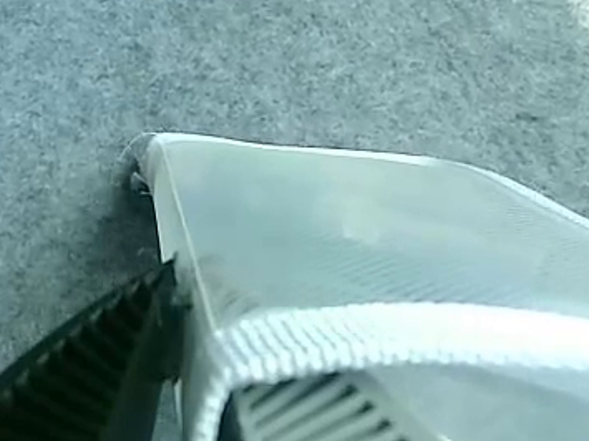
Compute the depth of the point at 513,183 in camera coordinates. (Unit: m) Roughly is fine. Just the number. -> 0.33
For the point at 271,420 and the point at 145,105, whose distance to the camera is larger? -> point at 145,105
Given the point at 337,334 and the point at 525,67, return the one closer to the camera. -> point at 337,334
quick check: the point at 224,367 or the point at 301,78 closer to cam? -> point at 224,367
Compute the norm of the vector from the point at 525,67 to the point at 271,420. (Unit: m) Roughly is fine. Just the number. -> 0.30
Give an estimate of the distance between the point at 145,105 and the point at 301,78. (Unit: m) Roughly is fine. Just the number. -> 0.07
